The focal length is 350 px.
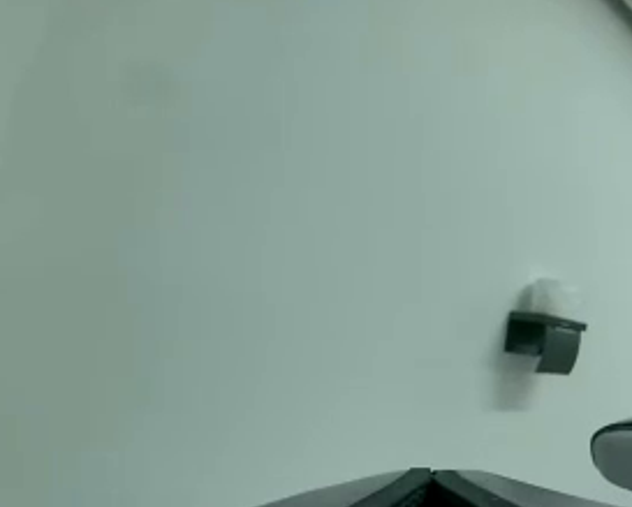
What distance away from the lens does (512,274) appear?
709 millimetres

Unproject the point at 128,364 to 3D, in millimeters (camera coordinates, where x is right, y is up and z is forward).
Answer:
(-297, -161, 528)

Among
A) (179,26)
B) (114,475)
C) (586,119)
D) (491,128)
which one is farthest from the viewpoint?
(586,119)

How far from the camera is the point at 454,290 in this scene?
672 mm

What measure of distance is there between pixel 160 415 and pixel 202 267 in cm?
24.2

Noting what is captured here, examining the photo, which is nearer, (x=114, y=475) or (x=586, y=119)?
(x=114, y=475)

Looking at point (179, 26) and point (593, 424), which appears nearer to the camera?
point (179, 26)

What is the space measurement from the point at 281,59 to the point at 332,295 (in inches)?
17.33

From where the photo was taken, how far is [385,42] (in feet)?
2.252

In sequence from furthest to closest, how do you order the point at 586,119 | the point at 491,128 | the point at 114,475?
the point at 586,119, the point at 491,128, the point at 114,475

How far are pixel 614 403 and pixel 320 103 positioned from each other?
1190 millimetres

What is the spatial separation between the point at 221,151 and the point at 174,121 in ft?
0.302

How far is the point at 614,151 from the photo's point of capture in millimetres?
855

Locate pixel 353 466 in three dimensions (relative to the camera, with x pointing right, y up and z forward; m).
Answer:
(0.051, -0.397, 0.587)

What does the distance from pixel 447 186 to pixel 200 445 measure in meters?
0.666

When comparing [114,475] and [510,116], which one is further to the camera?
[510,116]

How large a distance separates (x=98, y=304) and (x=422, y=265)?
0.559m

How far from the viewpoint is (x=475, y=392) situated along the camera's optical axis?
0.661m

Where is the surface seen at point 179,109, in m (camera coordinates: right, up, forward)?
(-0.232, 0.236, 0.585)

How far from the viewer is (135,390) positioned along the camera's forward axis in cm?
52.6

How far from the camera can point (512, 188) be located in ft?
2.399

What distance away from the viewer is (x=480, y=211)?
70.2 cm

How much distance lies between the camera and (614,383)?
2.546 ft
